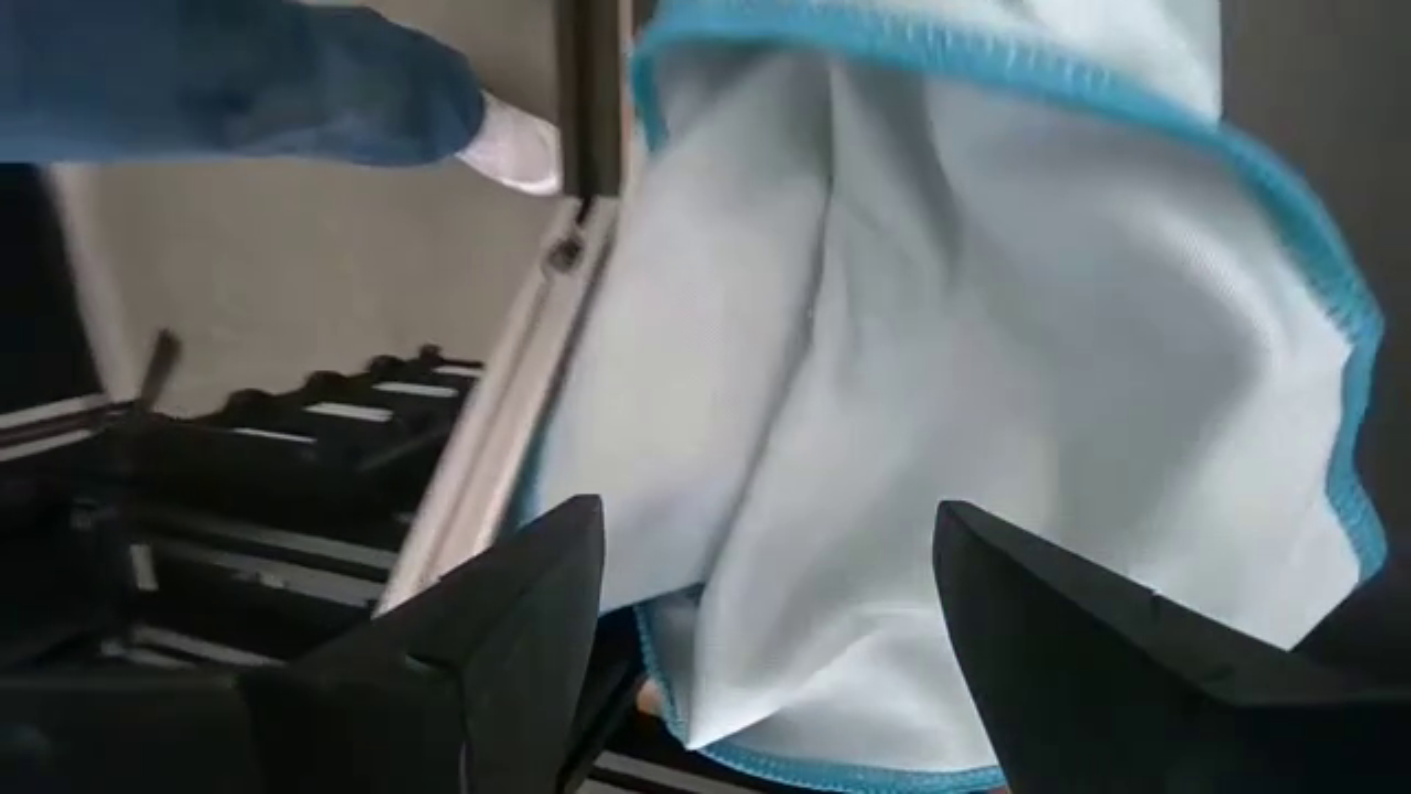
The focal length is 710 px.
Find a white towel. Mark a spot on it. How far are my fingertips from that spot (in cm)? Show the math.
Where the fingertips would meet: at (775, 522), depth: about 10.9 cm
White towel: at (816, 376), depth: about 12.6 cm
Forward = object depth - fingertip depth = 12.6 - 10.9 = 1.7 cm
Right of the fingertips: about 0.9 cm
Down from the fingertips: about -2.3 cm
Total distance = sqrt(forward^2 + right^2 + down^2) = sqrt(1.7^2 + 0.9^2 + (-2.3)^2) = 3.0 cm
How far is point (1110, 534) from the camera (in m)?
0.116
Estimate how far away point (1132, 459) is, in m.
0.112
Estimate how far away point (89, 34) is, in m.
0.476
